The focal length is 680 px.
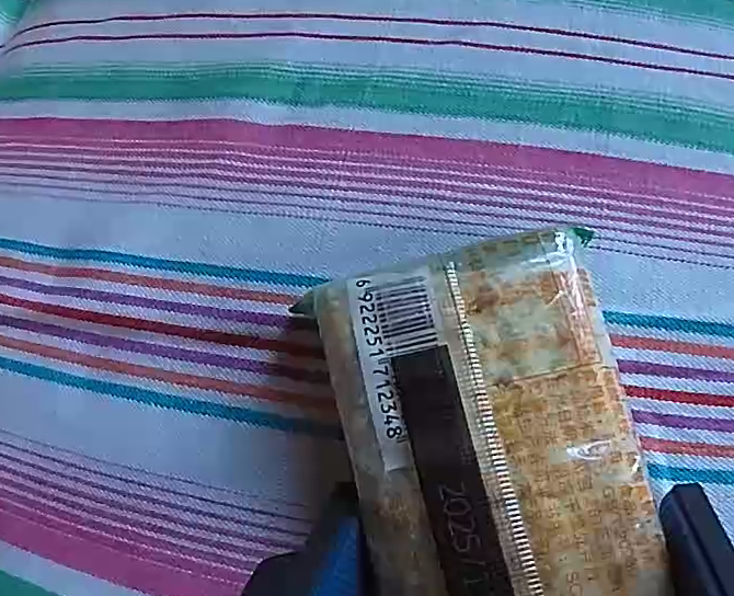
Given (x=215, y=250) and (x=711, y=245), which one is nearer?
(x=711, y=245)

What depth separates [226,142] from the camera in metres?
0.16

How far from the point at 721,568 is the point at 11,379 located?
0.510 ft

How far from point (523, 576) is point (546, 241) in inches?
2.32

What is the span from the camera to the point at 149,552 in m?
0.13

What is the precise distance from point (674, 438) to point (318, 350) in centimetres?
7.3

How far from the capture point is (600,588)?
94 millimetres

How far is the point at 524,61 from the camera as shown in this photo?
0.519 feet

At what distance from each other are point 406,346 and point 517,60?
0.09 meters

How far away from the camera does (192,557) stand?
12.5 cm

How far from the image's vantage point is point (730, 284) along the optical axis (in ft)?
0.42

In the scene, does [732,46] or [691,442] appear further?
[732,46]

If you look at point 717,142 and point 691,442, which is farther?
point 717,142

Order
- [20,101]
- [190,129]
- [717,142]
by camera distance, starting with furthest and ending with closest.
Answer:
[20,101]
[190,129]
[717,142]

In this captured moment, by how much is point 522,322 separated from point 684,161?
65 mm

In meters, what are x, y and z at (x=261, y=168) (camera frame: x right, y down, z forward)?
(-0.026, -0.031, 0.158)

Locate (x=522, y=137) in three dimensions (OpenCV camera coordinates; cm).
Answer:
(3.5, -3.7, 14.9)

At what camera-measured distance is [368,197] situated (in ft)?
0.49

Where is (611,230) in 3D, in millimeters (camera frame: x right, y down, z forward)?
(52, -15, 137)

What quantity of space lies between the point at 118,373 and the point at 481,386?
0.273 feet

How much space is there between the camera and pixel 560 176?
0.14 m

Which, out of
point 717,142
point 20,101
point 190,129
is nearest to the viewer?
point 717,142

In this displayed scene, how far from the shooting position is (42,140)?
0.18 metres
